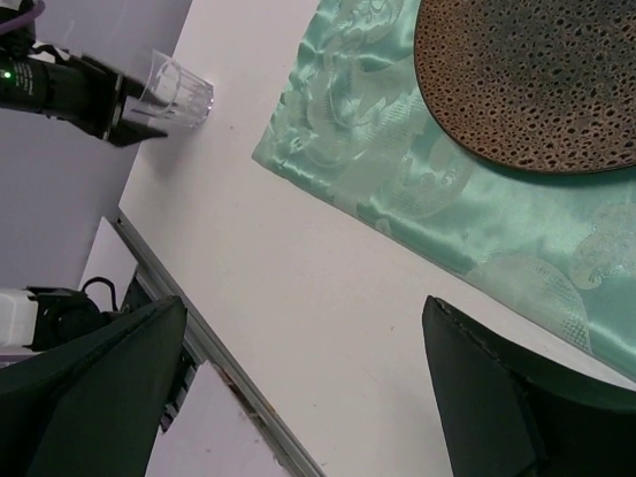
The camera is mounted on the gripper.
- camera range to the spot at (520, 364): 88mm
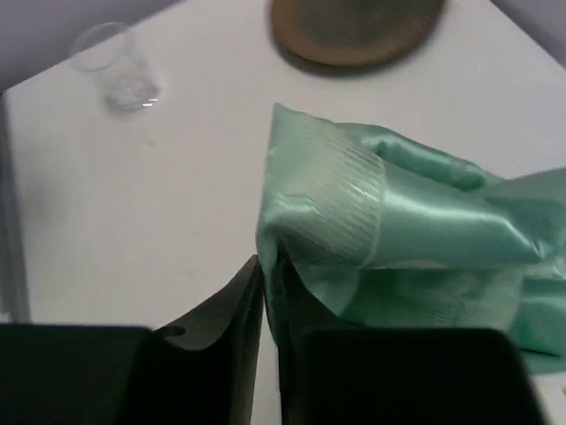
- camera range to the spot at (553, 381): 311mm
